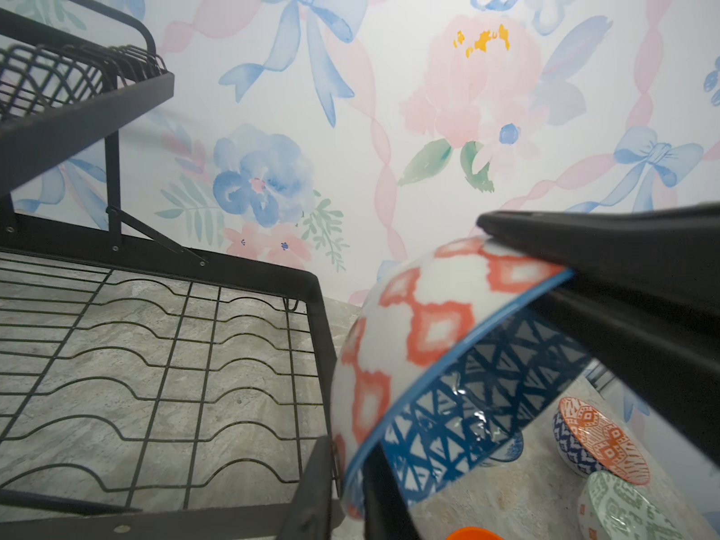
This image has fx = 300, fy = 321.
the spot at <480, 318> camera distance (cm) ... 6.6
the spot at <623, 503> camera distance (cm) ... 36.7
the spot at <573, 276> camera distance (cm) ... 6.7
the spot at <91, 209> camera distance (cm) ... 44.8
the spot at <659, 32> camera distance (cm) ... 42.0
